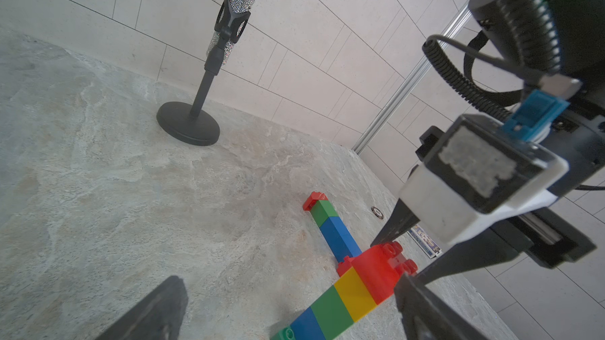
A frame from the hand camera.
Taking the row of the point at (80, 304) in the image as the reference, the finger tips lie above it.
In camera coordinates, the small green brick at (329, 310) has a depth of 21.4 cm.
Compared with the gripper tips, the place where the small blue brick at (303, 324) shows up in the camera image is lower.
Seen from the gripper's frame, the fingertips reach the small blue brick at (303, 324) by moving 1.0 cm right, 16.3 cm down and 7.1 cm forward.
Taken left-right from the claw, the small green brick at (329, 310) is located 3.5 cm right.
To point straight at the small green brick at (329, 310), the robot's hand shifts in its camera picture down.
